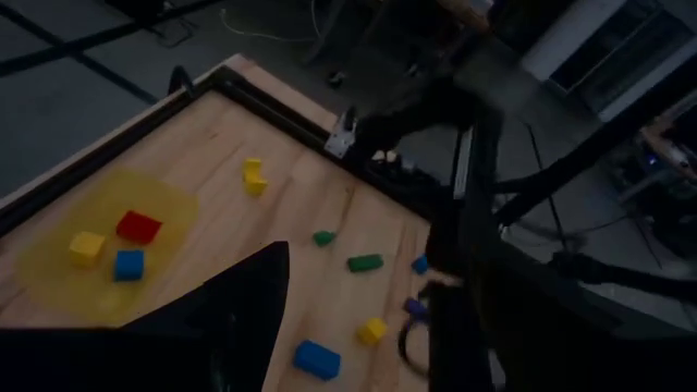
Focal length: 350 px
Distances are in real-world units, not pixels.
The straight-line distance between pixel 340,266 and pixel 381,76 is three hundred one centimetres.
The range from the camera to pixel 611,80 is five hundred fifty-two centimetres.
Relative to the camera, pixel 340,266 sits at a depth of sixty-five centimetres.
Along the camera's viewing axis, pixel 294,288 is fifty-eight centimetres out.
